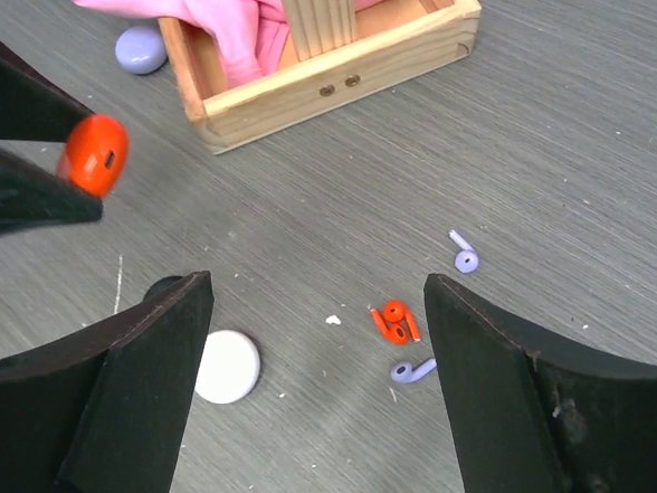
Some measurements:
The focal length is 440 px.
Measured along the approach axis, the fingertips are short of the white case at (228, 364) by 4.0 centimetres.
Measured sideways from the fingers, the position of the white case at (228, 364) is 6.3 centimetres to the left.
Measured sideways from the fingers, the position of the orange-red earbuds is 5.1 centimetres to the right.
Measured left/right from the fingertips, the round orange case at (93, 155) sits 10.6 centimetres to the left.
Measured along the approach axis, the fingertips are short of the round orange case at (93, 155) by 7.6 centimetres.
